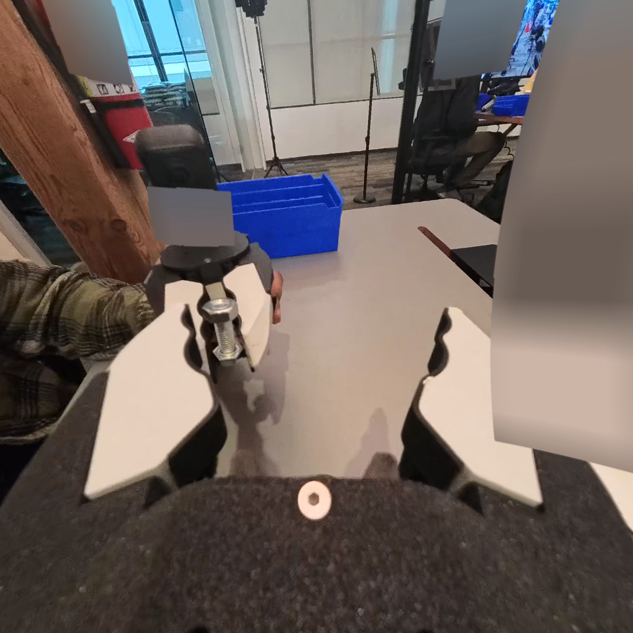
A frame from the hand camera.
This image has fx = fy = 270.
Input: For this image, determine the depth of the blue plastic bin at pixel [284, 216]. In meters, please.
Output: 0.475 m.
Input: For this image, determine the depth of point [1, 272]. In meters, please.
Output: 0.323 m.
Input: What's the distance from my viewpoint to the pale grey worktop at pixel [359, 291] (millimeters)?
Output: 444 mm.
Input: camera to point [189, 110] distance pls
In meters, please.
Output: 3.191 m.
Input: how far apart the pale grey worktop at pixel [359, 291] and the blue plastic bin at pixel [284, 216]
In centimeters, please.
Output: 19.2 cm.
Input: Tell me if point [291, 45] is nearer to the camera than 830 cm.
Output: Yes.
